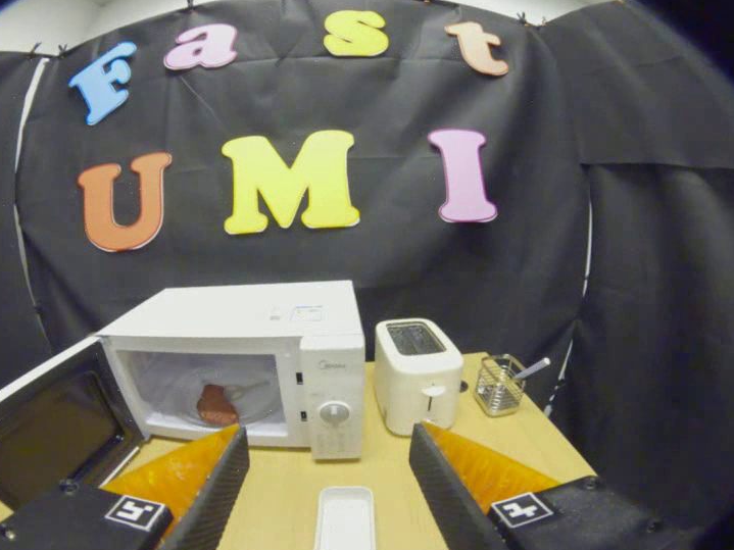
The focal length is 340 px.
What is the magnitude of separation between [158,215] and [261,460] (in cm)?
71.2

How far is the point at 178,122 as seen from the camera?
0.676 m

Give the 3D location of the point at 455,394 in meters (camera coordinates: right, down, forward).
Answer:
(0.157, 0.223, 0.505)

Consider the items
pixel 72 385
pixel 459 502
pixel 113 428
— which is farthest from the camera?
pixel 113 428

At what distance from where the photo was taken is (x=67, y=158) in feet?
2.066

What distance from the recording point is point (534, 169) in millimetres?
833

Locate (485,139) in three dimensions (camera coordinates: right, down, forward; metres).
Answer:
(0.348, -0.438, 0.813)

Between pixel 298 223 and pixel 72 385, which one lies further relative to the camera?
pixel 298 223

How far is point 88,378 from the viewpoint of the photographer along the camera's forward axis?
0.324m

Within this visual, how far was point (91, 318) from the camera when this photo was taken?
74.1 centimetres

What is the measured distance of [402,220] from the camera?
0.848 metres

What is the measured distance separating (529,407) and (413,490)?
0.326m

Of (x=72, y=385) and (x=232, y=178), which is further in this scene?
(x=232, y=178)

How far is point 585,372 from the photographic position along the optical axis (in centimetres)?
87.0

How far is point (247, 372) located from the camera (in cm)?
61.0

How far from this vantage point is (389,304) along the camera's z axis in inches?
35.02

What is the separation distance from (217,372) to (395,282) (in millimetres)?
518

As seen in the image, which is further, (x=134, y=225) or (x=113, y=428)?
(x=134, y=225)

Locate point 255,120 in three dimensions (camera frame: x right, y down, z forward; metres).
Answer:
(-0.282, -0.488, 0.766)

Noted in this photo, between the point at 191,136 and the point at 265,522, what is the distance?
0.958 metres

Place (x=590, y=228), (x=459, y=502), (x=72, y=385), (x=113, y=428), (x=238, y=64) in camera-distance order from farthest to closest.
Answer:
1. (x=590, y=228)
2. (x=238, y=64)
3. (x=113, y=428)
4. (x=72, y=385)
5. (x=459, y=502)

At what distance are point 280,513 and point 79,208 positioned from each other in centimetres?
102.9

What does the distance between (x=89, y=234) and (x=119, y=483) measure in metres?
0.991
